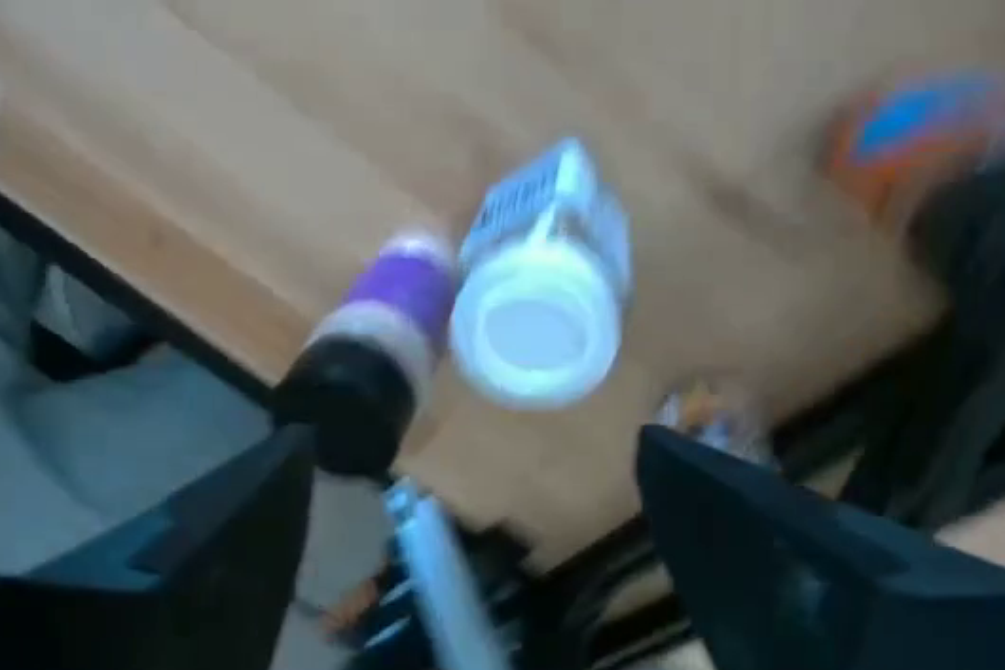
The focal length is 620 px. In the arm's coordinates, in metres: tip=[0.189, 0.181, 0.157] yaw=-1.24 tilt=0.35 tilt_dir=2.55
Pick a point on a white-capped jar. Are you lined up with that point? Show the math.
White-capped jar: at (537, 314)
Going straight down, the gripper lands at: (530, 293)
Error right in the image ≈ 0.003 m
Error up in the image ≈ -0.005 m
Image right, in the arm's axes = (cos(yaw), sin(yaw)) = (cos(-1.24), sin(-1.24)) = (0.325, -0.946)
Image up, in the arm's axes = (-sin(yaw), cos(yaw)) = (0.946, 0.325)
Move = error right × image right + error up × image up = 0.003 × (0.325, -0.946) + (-0.005) × (0.946, 0.325) = (-0.004, -0.004) m
Target = tip + move = (0.189, 0.181) + (-0.004, -0.004) = (0.185, 0.177) m
Length of the move = √((-0.004)² + (-0.004)²) = 0.006 m
Lined up (within 0.02 m)? 0.006 < 0.02, so yes
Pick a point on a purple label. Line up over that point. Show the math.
Purple label: at (406, 283)
Going straight down, the gripper lands at: (530, 293)
Error right in the image ≈ -0.051 m
Error up in the image ≈ -0.031 m
Image right, in the arm's axes = (cos(yaw), sin(yaw)) = (cos(-1.24), sin(-1.24)) = (0.325, -0.946)
Image up, in the arm's axes = (-sin(yaw), cos(yaw)) = (0.946, 0.325)
Move = error right × image right + error up × image up = -0.051 × (0.325, -0.946) + (-0.031) × (0.946, 0.325) = (-0.046, 0.038) m
Target = tip + move = (0.189, 0.181) + (-0.046, 0.038) = (0.143, 0.219) m
Length of the move = √((-0.046)² + 0.038²) = 0.060 m
Already lined up (within 0.02 m)? 0.060 ≥ 0.02, so no
